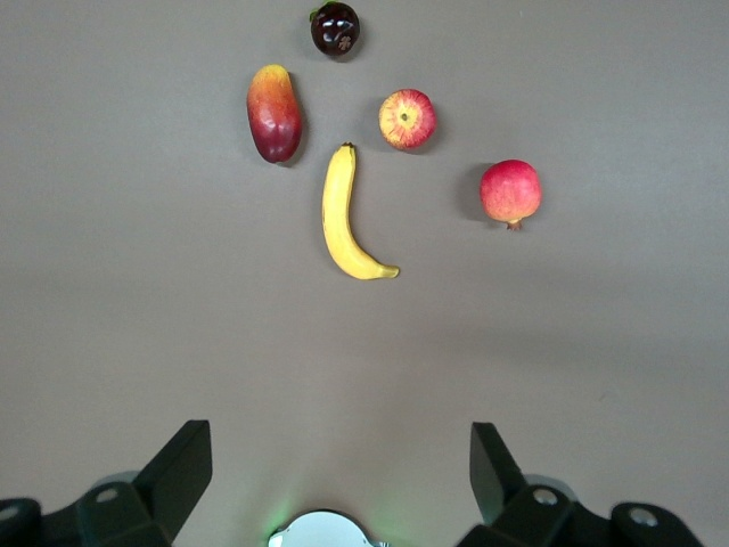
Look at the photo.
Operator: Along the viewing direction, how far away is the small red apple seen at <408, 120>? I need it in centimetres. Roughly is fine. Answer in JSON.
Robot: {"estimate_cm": 53}
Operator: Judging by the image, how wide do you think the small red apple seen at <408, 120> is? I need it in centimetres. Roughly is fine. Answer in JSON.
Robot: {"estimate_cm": 7}
